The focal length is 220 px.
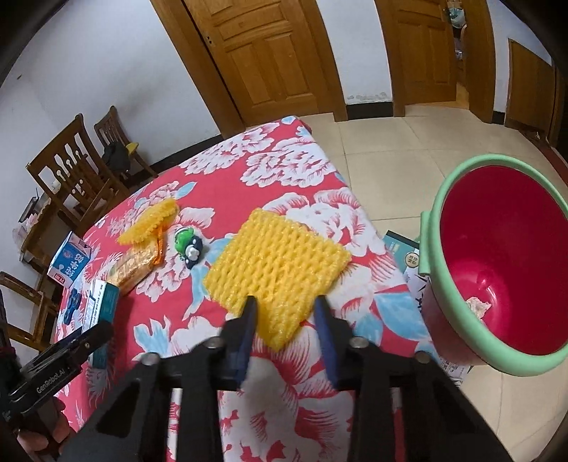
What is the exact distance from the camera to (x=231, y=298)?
0.458 ft

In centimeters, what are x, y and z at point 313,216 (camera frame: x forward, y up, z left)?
(17.6, 2.5, -2.4)

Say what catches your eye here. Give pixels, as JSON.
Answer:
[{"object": "yellow foam net", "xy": [280, 263]}]

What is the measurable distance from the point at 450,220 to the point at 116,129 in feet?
7.59

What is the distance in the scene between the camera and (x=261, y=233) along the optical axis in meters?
0.16

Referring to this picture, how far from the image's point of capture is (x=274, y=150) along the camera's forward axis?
0.26 meters

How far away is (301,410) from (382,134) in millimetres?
1453

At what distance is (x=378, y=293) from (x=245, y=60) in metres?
1.86

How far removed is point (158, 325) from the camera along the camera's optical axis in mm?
160

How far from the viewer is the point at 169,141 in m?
1.61

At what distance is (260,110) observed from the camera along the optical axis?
5.219ft

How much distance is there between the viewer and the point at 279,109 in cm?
156.1

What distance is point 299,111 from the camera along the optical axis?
155.1 centimetres

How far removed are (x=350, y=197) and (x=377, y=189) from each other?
849 mm

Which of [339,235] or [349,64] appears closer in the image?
[339,235]

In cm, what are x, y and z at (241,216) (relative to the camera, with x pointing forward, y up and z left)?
(20.4, 2.9, 4.1)

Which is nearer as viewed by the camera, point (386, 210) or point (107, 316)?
point (107, 316)

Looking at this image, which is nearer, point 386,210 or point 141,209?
point 141,209
